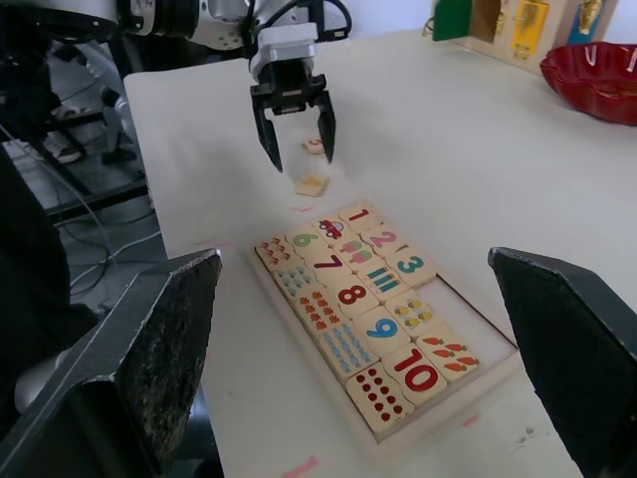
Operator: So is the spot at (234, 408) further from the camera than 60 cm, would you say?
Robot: no
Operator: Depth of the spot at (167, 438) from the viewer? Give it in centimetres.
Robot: 6.8 cm
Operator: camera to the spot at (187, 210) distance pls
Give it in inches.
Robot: 15.2 in
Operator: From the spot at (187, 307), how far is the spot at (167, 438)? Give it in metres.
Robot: 0.024 m
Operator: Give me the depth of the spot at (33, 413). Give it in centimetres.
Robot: 5.1 cm
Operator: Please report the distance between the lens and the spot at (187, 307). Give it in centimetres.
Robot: 7.8 cm
